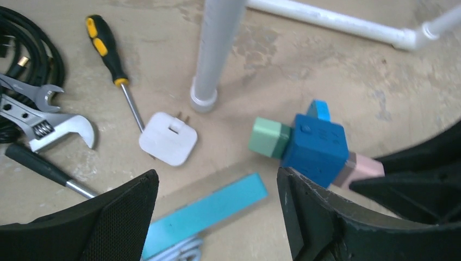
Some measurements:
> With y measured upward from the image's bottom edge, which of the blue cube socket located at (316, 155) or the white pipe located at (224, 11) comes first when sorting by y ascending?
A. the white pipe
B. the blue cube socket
B
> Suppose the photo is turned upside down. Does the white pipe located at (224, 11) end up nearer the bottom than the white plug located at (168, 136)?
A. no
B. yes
B
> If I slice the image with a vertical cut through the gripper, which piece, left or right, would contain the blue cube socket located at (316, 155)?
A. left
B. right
B
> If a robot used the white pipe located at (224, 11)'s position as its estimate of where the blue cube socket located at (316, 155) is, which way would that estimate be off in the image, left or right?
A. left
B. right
A
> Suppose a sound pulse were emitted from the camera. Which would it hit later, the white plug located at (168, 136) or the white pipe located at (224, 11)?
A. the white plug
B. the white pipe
A
